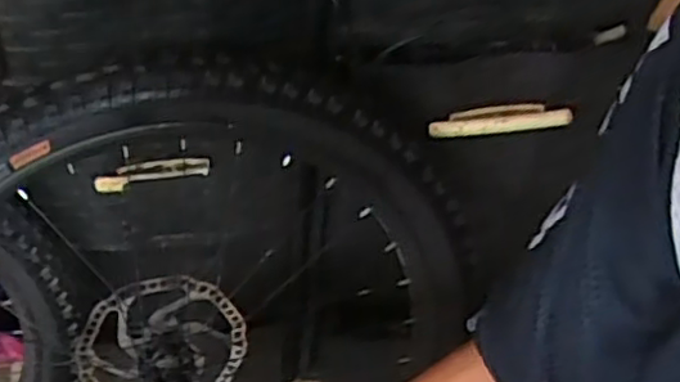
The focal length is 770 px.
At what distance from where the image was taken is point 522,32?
32.91 inches

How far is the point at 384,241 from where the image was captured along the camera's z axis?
840 mm

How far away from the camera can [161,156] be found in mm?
770

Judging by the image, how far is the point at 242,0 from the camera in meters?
0.73

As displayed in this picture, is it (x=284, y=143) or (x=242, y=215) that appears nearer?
(x=284, y=143)

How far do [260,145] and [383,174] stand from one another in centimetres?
12.0

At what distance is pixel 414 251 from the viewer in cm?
80.9

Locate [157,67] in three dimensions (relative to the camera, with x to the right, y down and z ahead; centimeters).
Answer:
(-15.9, -10.8, 65.9)

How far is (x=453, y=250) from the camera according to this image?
824mm

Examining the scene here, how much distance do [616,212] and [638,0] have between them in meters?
0.58

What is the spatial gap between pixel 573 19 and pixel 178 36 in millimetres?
388

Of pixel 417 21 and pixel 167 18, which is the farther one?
pixel 417 21

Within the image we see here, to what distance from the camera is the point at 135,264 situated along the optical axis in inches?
36.33

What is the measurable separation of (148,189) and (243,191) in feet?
0.34

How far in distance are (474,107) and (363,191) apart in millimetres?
142

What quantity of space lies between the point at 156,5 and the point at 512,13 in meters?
0.34

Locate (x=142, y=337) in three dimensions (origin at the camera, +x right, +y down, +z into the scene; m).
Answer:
(-0.220, 0.164, 0.829)

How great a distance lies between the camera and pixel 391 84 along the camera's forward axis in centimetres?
77.1

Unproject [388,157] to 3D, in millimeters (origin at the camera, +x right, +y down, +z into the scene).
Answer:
(40, -30, 756)

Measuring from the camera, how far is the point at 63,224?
2.657 feet

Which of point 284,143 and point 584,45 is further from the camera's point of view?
point 584,45
